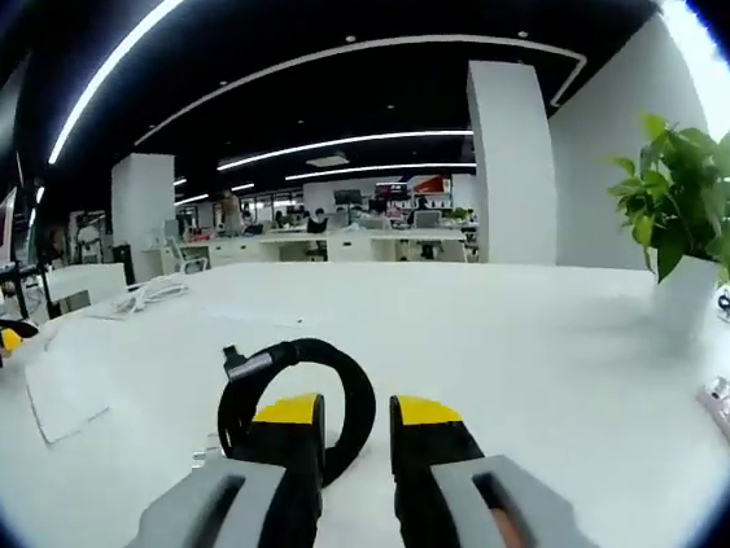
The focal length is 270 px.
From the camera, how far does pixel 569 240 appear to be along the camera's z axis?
2566 mm

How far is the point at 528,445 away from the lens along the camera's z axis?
13.9 cm

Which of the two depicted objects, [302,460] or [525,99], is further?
[525,99]

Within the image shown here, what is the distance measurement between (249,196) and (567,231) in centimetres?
563.6

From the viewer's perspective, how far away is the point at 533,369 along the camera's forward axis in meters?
0.23

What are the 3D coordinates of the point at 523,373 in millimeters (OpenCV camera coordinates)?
(159, 98, 227)

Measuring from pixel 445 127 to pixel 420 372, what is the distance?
4.66m

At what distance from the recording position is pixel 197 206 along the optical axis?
4.78 m

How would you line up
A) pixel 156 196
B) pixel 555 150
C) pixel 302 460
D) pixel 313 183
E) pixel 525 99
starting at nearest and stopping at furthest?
pixel 302 460
pixel 525 99
pixel 555 150
pixel 156 196
pixel 313 183

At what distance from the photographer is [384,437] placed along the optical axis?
0.556 ft

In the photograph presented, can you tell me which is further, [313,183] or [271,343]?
[313,183]

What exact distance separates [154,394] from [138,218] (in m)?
4.79

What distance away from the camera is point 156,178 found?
11.665 ft

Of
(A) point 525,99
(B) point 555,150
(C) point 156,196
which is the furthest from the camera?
(C) point 156,196

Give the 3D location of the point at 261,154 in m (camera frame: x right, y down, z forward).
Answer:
(-2.010, -2.348, 4.727)

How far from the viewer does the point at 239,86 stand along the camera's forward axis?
2.54 m

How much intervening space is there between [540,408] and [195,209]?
19.817ft

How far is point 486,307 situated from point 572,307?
6.61 inches

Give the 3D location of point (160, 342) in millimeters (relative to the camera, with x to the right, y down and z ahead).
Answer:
(-309, 103, 319)

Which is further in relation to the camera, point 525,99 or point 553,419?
point 525,99

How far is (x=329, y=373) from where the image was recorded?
262 mm

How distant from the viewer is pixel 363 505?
11.2 centimetres

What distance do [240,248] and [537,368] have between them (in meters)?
2.94
